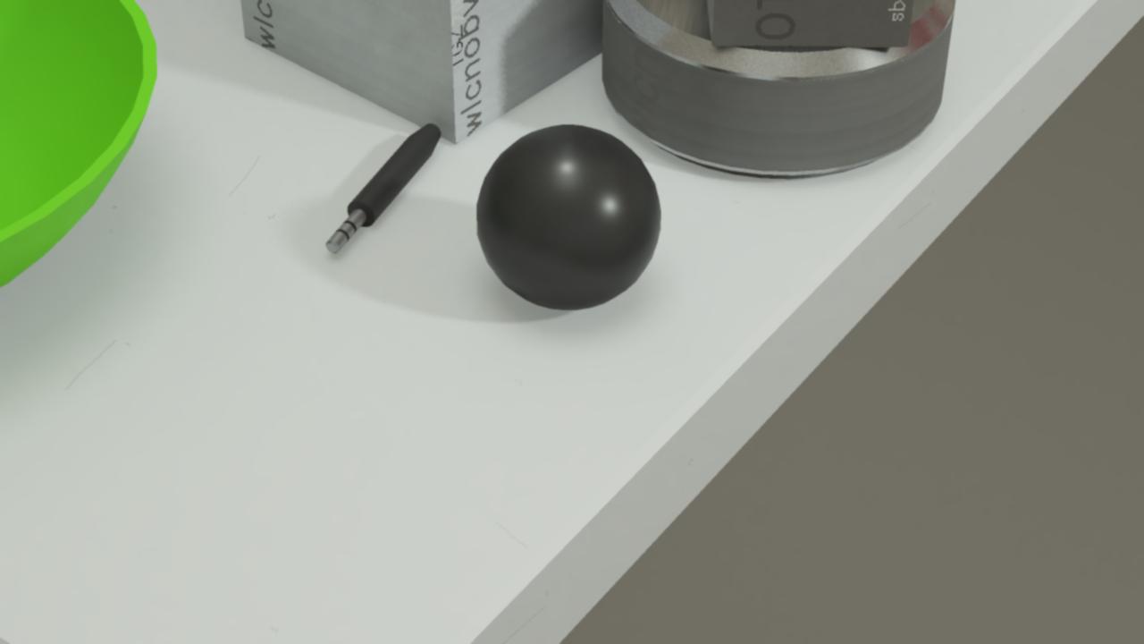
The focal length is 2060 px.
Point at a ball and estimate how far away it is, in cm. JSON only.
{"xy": [568, 217], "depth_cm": 42.1}
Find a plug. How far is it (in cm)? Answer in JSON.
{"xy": [386, 184], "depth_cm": 47.3}
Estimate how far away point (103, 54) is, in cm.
47.4
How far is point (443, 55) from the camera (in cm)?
48.2
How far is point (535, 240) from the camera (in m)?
0.423
